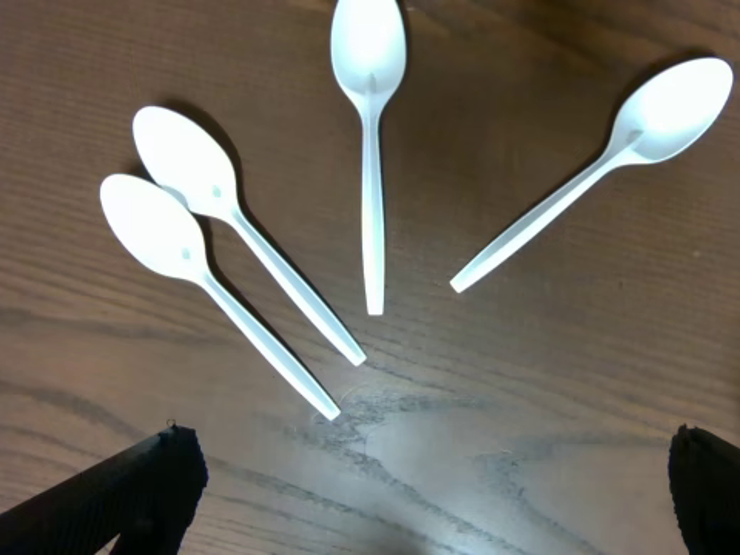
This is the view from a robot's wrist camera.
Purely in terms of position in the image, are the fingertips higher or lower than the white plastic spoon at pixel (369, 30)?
The fingertips are lower in the image.
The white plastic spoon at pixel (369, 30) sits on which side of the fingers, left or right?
Going by the photo, left.
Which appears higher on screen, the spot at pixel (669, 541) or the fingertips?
The fingertips are higher in the camera image.
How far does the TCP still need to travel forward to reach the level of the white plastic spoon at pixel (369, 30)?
Approximately 20.3 centimetres.
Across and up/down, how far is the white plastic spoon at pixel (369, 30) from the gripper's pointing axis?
Move the gripper 3.0 centimetres left and 7.4 centimetres up.
